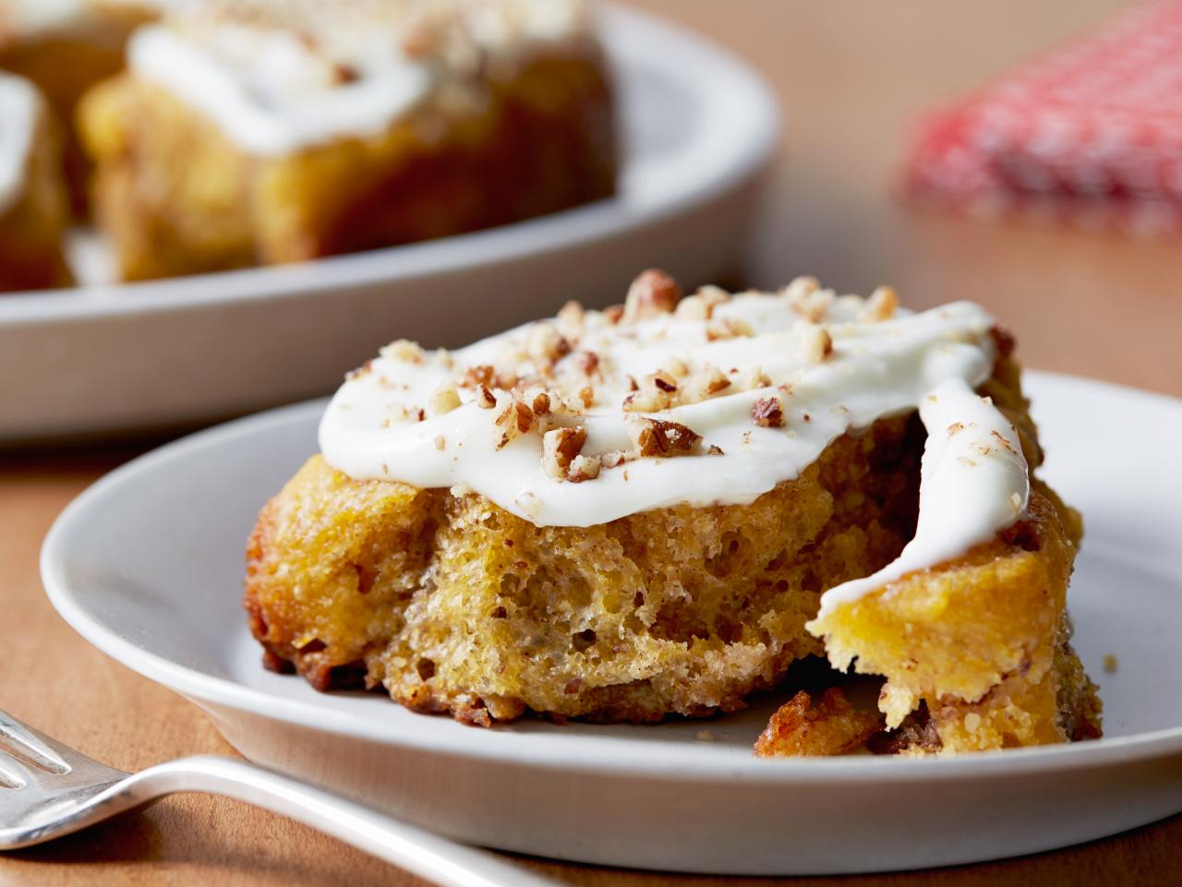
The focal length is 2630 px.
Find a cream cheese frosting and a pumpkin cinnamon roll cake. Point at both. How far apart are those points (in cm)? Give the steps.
Cream cheese frosting: pixel (692, 408), depth ≈ 29.9 cm
Pumpkin cinnamon roll cake: pixel (689, 526), depth ≈ 29.9 cm
Offset across the image ≈ 1.3 cm
Depth offset = 29.9 - 29.9 = 0.0 cm
Straight-line distance = √(offset across the image² + depth offset²) = √(1.3² + 0.0²) = 1.3 cm
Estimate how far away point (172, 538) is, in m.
0.34
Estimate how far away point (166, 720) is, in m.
0.32
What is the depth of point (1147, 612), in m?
0.33
